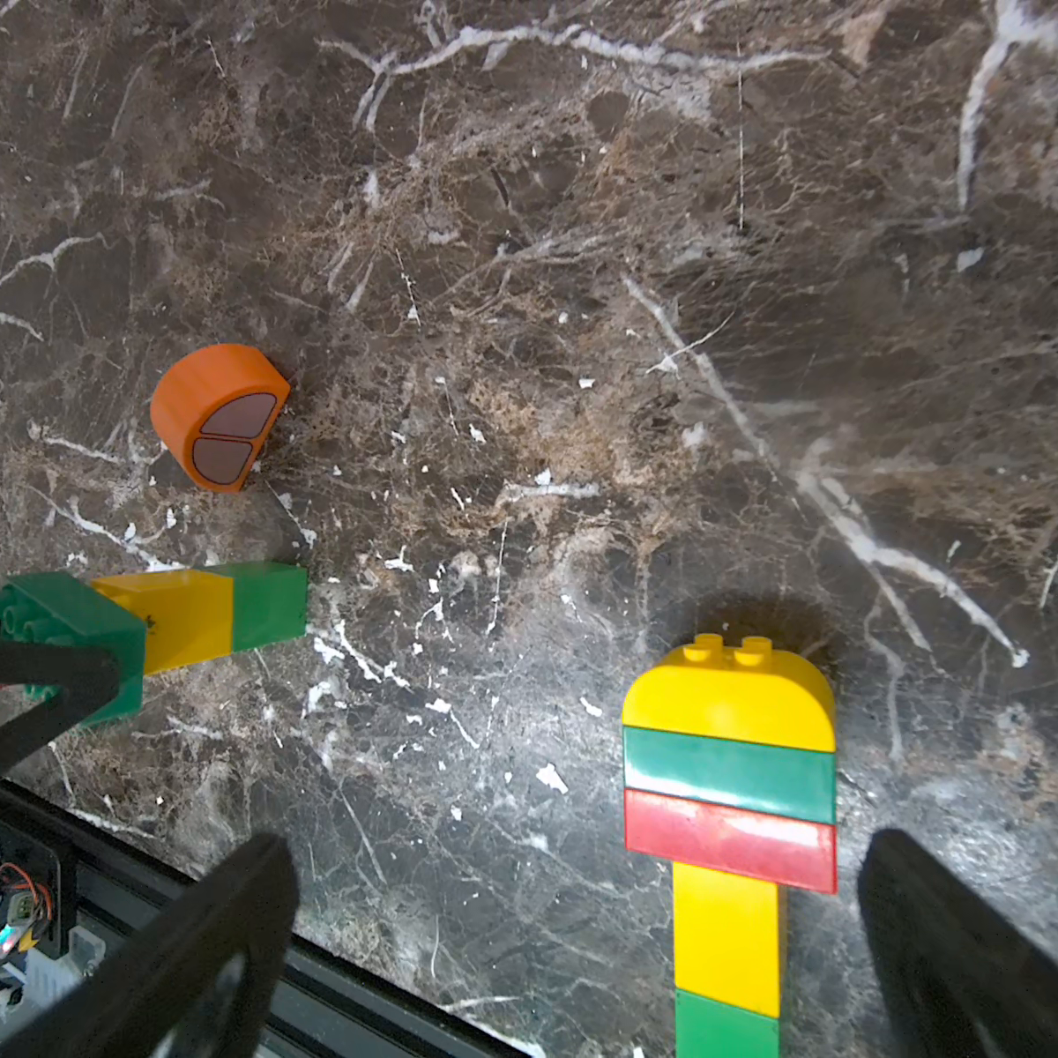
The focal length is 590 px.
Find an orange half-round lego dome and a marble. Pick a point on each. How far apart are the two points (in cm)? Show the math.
Orange half-round lego dome: at (219, 398), depth: about 26.7 cm
Marble: at (876, 332), depth: about 18.6 cm
Offset in the image plane: about 25.5 cm
Depth offset = 26.7 - 18.6 = 8.1 cm
Straight-line distance = sqrt(offset in the image plane^2 + depth offset^2) = sqrt(25.5^2 + 8.1^2) = 26.8 cm
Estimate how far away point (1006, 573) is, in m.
0.175
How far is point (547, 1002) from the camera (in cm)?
24.6
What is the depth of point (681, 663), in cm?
18.6
